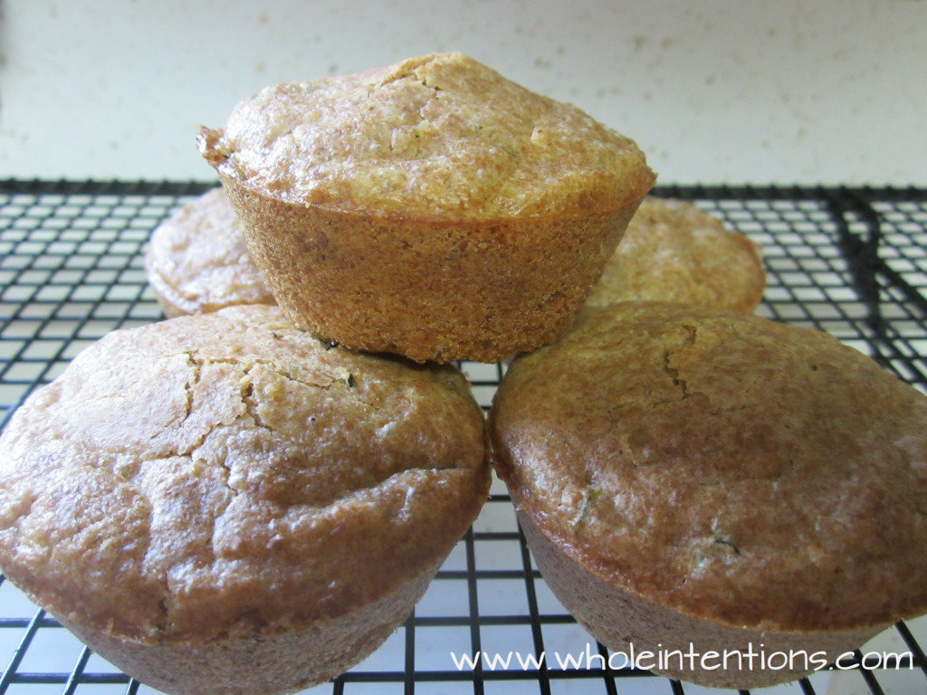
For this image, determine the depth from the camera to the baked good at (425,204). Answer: Roughly 0.149 m from the viewpoint.
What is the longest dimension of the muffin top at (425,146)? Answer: Somewhere around 0.073 m.
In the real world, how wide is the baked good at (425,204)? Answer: Roughly 0.067 m.
